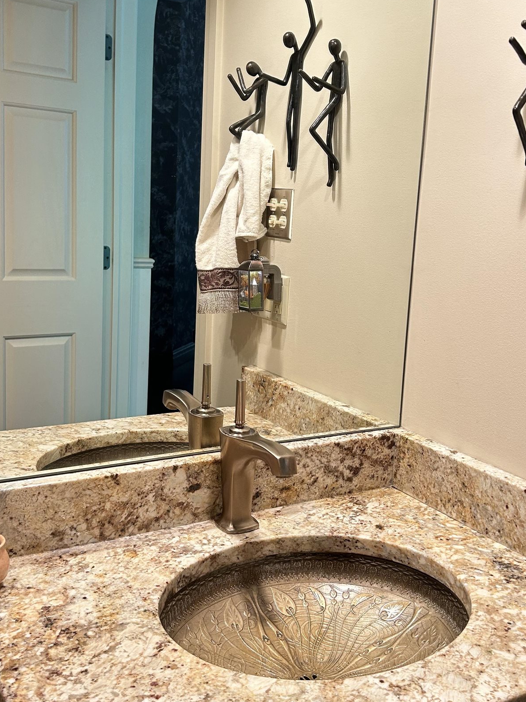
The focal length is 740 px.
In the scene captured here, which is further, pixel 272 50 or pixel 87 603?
pixel 272 50

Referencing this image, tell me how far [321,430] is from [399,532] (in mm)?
273

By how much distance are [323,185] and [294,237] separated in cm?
12

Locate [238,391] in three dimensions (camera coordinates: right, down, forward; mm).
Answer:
(-42, 71, 1302)

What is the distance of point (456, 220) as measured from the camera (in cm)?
135

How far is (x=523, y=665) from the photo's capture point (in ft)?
2.98

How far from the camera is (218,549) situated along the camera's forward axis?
1.16 meters

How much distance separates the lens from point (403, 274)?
147cm

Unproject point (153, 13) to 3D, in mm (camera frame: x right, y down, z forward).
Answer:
(-170, -523, 1131)

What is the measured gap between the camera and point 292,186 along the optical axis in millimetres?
1399

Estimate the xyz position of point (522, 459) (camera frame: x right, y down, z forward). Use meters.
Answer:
(0.44, 0.18, 1.24)

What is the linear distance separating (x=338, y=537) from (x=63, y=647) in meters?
0.50

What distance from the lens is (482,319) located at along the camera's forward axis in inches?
51.3

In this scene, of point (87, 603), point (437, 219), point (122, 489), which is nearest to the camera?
point (87, 603)

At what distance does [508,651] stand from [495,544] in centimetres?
33

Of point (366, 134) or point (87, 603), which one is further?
point (366, 134)

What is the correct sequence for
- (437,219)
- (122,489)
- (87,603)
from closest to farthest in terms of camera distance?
(87,603), (122,489), (437,219)

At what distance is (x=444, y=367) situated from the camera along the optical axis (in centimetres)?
140

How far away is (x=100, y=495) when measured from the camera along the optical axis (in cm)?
116

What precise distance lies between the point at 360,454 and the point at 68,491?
22.3 inches

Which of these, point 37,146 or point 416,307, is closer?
point 37,146

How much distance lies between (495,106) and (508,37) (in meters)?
0.11

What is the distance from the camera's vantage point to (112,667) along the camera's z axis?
0.86 m
